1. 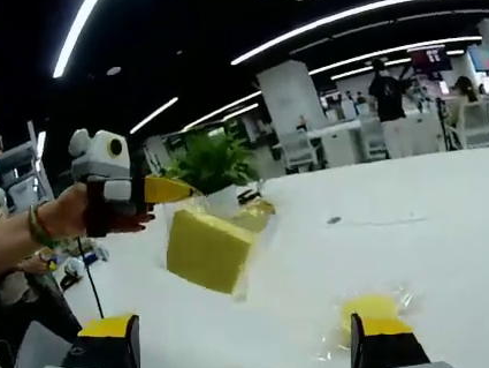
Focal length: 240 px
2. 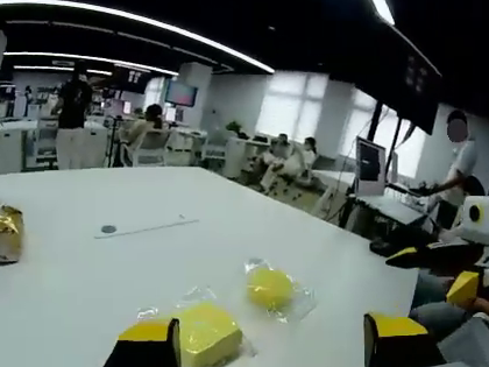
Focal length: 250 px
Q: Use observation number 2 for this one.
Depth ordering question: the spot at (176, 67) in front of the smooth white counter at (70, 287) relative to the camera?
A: No.
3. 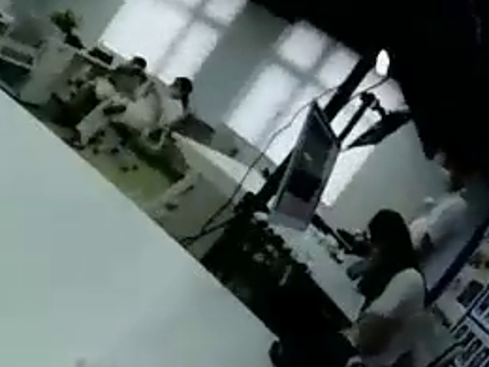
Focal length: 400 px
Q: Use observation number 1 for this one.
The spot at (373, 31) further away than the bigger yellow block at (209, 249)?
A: Yes.
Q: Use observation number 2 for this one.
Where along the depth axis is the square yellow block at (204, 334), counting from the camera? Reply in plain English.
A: The camera sees the square yellow block at (204, 334) at a depth of 0.25 m.
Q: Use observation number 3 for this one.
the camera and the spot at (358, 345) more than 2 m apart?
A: No.
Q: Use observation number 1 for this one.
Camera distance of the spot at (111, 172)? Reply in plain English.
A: The spot at (111, 172) appears at a camera distance of 0.29 m.
